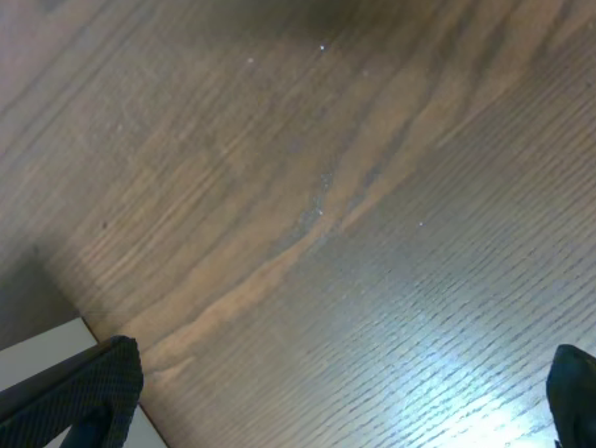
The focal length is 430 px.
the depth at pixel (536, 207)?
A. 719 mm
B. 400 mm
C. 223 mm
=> C
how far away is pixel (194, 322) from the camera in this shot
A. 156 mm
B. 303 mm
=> B
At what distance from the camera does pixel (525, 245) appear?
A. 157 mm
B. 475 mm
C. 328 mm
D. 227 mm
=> D
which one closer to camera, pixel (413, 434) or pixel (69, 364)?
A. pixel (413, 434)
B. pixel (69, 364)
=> B
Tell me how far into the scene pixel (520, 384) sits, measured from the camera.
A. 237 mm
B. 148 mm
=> A
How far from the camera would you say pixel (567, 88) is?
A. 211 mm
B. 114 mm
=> A
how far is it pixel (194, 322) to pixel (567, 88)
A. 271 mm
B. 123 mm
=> A
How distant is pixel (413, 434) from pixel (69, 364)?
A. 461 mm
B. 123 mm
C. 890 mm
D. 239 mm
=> D
